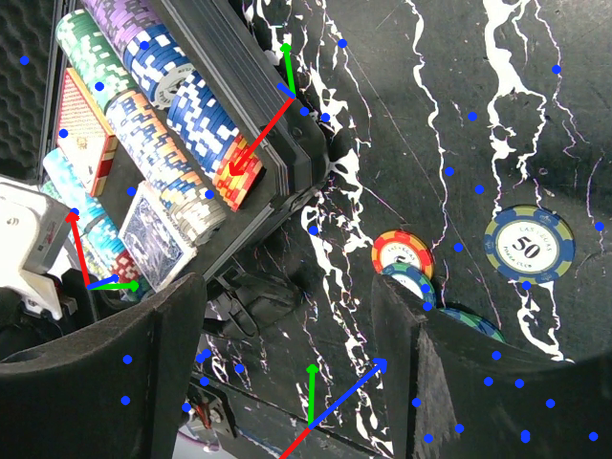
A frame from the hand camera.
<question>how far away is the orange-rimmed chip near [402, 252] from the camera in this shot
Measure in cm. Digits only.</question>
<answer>24.4</answer>
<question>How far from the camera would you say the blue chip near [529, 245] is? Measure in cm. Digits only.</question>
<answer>19.5</answer>
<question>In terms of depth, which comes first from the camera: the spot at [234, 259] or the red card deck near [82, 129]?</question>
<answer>spot at [234, 259]</answer>
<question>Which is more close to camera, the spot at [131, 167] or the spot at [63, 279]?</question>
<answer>spot at [63, 279]</answer>
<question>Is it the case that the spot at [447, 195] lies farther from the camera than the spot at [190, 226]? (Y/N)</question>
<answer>N</answer>
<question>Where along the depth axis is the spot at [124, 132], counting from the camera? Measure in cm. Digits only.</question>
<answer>26.8</answer>
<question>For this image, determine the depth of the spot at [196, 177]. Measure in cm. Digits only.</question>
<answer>26.3</answer>
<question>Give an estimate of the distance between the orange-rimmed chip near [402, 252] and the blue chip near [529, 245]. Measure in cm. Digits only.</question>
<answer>7.0</answer>
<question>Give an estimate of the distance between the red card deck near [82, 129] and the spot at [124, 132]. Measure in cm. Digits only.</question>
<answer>8.8</answer>
